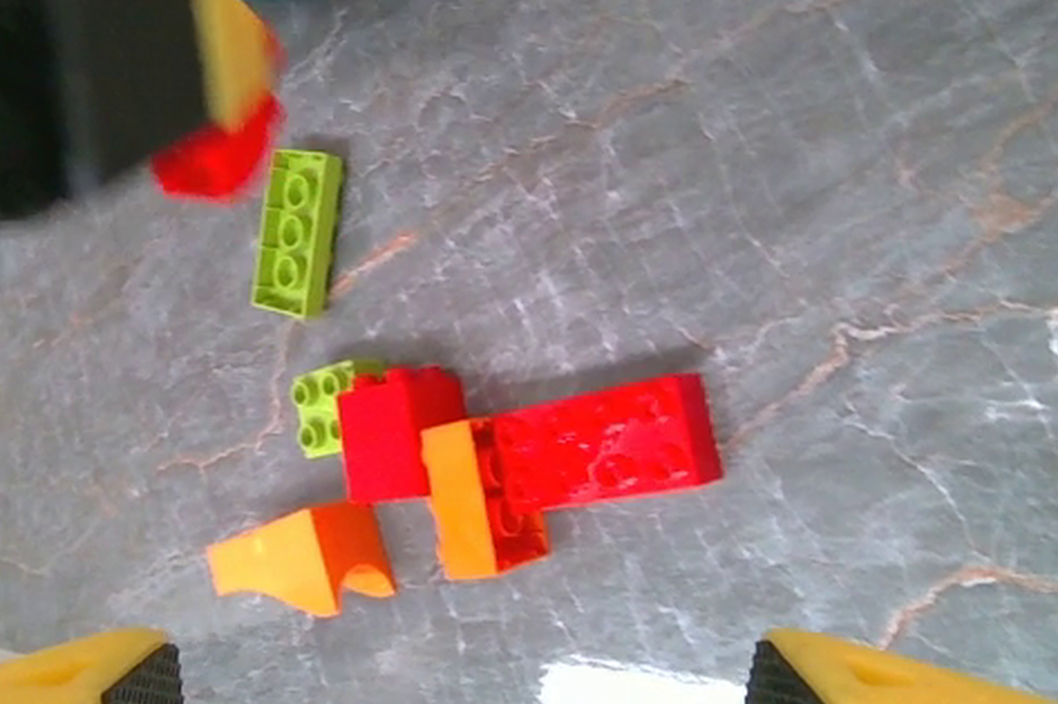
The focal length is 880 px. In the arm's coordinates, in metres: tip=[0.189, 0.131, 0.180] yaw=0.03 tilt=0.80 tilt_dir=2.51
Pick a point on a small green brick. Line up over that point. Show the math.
Small green brick: pixel (298, 213)
Spot straight below the gripper: (873, 475)
Error right in the picture ≈ -0.210 m
Error up in the picture ≈ 0.086 m
Picture right, in the arm's axes = (cos(yaw), sin(yaw)) = (cos(0.03), sin(0.03)) = (1.000, 0.030)
Picture up, in the arm's axes = (-sin(yaw), cos(yaw)) = (-0.030, 1.000)
Move = error right × picture right + error up × picture up = -0.210 × (1.000, 0.030) + 0.086 × (-0.030, 1.000) = (-0.213, 0.080) m
Target = tip + move = (0.189, 0.131) + (-0.213, 0.080) = (-0.024, 0.211) m
Length of the move = √((-0.213)² + 0.080²) = 0.228 m
Lined up to begin with (within 0.02 m)? 0.228 ≥ 0.02, so no
